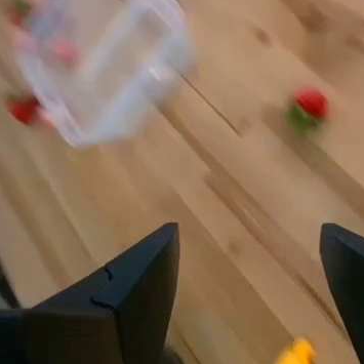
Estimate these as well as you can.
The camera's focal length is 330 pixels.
<question>What's the distance from my viewpoint to the strawberry located at x=310, y=103? Answer in a sentence.</question>
<answer>It's roughly 10in from the lens.</answer>
<question>In three-dimensional space, how far apart are the strawberry located at x=310, y=103 and the surface at x=338, y=153? Tell me briefly.</question>
<answer>Around 2in, point to point.</answer>
<question>Where along the depth axis is the surface at x=190, y=223, counting from the camera? Tell me briefly.</question>
<answer>About 13in.</answer>
<question>Where along the depth axis is the surface at x=81, y=212, counting from the camera? Answer in a sentence.</question>
<answer>It's roughly 16in from the lens.</answer>
